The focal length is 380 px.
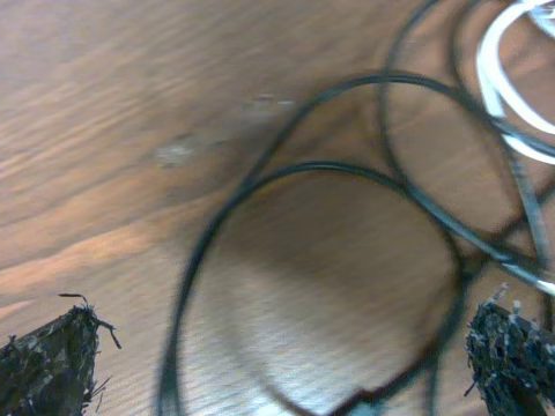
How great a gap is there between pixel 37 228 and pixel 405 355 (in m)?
0.211

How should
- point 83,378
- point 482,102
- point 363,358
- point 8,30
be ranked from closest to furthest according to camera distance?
point 83,378 < point 363,358 < point 482,102 < point 8,30

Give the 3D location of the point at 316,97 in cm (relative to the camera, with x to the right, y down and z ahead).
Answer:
(2.2, -6.3, 21.5)

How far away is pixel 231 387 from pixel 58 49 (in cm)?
23.0

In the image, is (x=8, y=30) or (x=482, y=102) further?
(x=8, y=30)

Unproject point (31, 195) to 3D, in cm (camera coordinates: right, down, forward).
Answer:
(-14.4, -0.7, 21.7)

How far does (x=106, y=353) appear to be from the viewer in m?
0.195

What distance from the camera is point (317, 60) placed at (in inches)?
8.65

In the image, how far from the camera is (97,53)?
233 mm

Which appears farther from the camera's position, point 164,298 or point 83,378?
point 164,298

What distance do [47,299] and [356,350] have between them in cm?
16.7

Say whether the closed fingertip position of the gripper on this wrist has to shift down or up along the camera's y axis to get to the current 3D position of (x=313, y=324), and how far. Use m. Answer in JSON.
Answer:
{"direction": "down", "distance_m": 0.024}

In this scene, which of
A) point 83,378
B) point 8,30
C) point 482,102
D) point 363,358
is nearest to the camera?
point 83,378

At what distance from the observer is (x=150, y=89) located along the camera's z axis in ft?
0.738

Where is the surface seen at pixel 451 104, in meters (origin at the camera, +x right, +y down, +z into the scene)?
(0.096, -0.057, 0.208)

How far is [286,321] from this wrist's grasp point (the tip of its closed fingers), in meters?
0.099

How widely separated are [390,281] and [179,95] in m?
0.159

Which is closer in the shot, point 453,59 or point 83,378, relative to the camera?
point 83,378

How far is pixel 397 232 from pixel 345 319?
0.170ft

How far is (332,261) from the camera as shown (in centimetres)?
19.5

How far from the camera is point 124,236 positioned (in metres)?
0.207

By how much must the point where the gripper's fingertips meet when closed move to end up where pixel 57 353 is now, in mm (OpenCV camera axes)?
(-45, -4, -17)

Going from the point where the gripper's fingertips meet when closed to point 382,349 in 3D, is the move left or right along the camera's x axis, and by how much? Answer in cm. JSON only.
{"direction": "right", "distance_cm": 5.2}

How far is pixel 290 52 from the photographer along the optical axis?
0.222 meters

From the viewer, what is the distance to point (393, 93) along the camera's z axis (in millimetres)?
212

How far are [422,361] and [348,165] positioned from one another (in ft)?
0.343

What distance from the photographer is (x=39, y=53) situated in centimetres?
23.7
